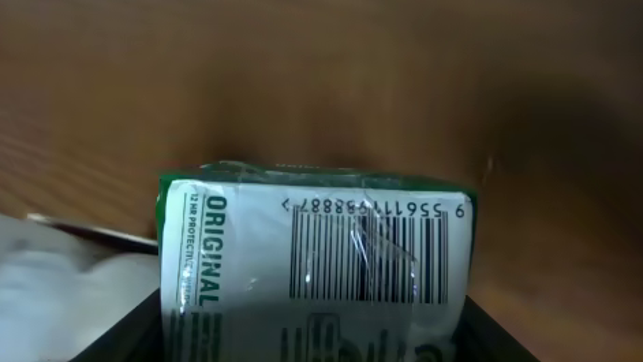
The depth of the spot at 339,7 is thirty-one centimetres.
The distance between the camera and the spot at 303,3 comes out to thirty-two centimetres.
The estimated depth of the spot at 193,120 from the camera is thirty-two centimetres.
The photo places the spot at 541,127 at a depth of twenty-five centimetres.
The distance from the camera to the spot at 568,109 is twenty-five centimetres.
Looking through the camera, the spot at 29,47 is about forty centimetres away.
